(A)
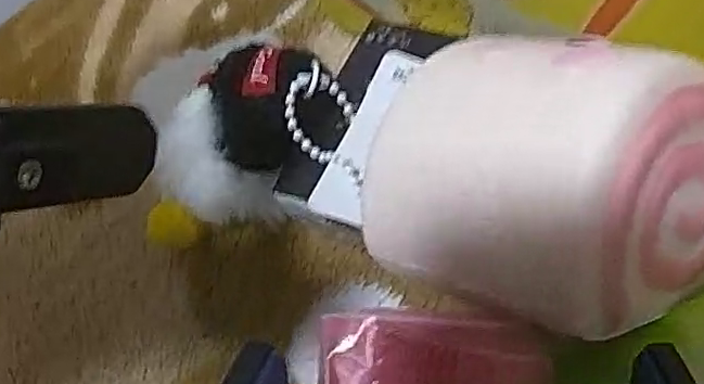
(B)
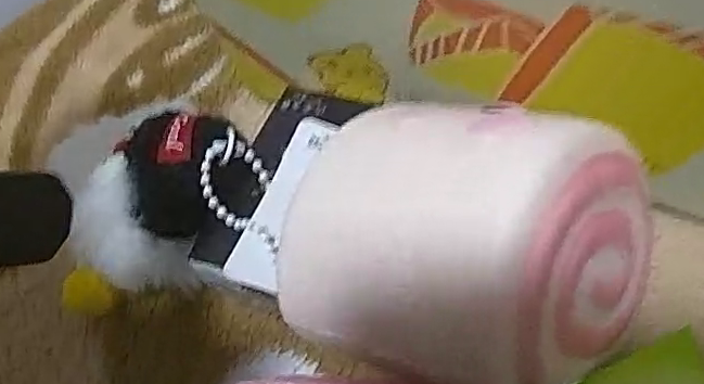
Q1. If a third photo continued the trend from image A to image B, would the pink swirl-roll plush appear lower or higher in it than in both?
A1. lower

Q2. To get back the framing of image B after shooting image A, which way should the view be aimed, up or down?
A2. up

